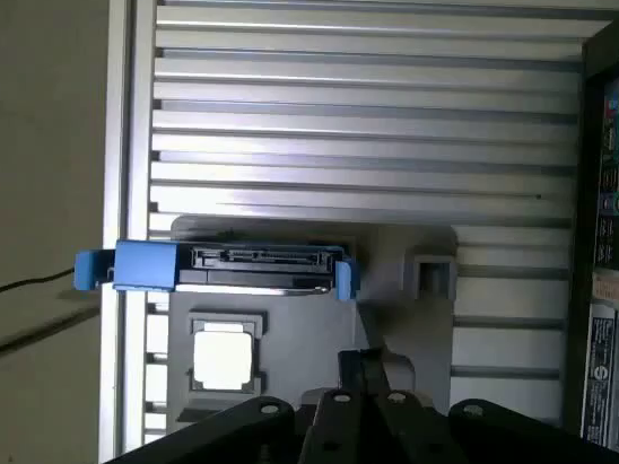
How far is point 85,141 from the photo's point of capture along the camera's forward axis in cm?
117.3

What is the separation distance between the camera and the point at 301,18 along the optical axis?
343 mm

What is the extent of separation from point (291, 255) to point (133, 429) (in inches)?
9.87

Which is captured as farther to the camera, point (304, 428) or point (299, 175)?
point (299, 175)

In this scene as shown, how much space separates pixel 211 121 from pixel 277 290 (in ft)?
0.66

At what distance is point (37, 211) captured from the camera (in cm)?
118.3

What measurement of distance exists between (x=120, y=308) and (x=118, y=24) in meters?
0.22

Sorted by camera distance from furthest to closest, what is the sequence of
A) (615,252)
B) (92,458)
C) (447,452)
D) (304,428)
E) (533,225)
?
(92,458) > (533,225) > (615,252) > (304,428) > (447,452)

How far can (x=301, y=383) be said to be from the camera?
33.8cm

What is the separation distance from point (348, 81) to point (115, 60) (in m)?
0.18

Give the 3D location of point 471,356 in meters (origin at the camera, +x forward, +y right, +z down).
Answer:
(0.337, 0.124, 0.095)

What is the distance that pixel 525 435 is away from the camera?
0.10 metres

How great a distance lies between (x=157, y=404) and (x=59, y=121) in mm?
1071

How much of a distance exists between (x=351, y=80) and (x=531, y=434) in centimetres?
29.0

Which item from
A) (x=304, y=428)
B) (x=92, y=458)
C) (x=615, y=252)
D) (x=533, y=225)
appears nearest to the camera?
(x=304, y=428)

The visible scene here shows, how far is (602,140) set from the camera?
311mm

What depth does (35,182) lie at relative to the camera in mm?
1184

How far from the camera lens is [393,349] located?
33.1 cm

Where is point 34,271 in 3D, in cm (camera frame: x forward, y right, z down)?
(118.2, -71.9, 10.3)

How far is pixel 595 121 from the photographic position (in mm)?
321

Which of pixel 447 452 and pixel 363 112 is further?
pixel 363 112

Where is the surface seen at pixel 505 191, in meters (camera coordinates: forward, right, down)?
(0.335, 0.149, -0.031)
